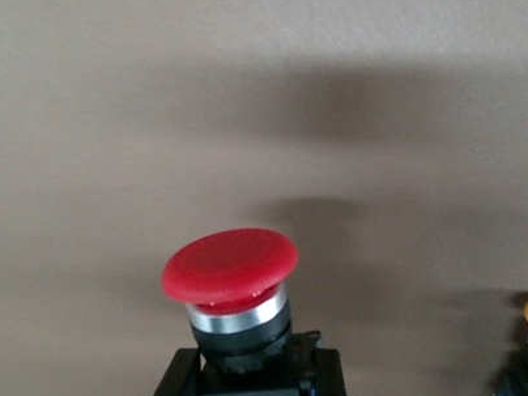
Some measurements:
will need to grip the red-capped button, how wide is it
A rough figure will do.
4 cm.

